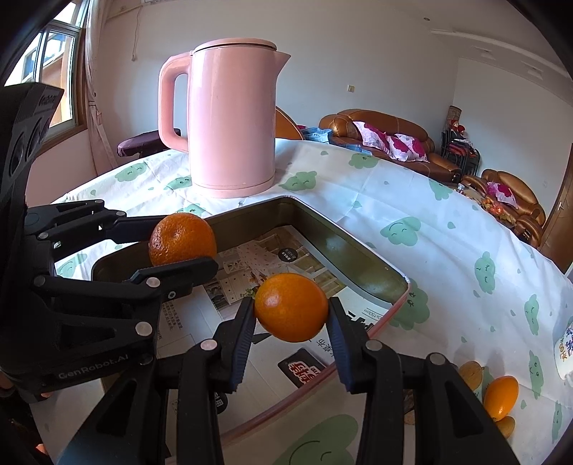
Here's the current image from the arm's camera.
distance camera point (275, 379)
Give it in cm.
12.2 cm
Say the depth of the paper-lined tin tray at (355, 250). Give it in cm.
17.4 cm
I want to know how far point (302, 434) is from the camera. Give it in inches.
3.7 in
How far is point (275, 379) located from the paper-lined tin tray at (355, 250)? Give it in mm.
115 mm
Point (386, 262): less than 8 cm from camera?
no
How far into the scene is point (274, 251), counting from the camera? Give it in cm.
21.7 cm
